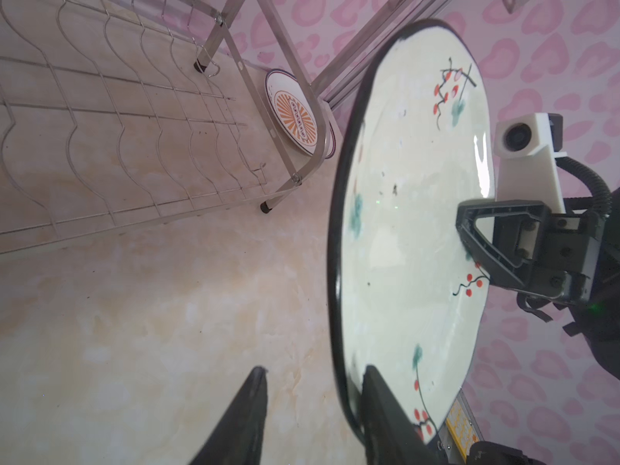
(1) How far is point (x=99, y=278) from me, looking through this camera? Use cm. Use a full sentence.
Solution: From where the picture was taken, point (x=99, y=278) is about 22.2 cm away.
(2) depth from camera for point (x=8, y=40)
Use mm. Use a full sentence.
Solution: Point (x=8, y=40) has a depth from the camera of 239 mm.
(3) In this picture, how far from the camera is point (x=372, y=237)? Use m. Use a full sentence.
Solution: Point (x=372, y=237) appears at a camera distance of 0.105 m.
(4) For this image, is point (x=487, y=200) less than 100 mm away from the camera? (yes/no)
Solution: No
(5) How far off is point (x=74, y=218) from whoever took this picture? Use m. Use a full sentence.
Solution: Relative to the camera, point (x=74, y=218) sits at a depth of 0.225 m.
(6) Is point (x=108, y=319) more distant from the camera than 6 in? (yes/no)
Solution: Yes
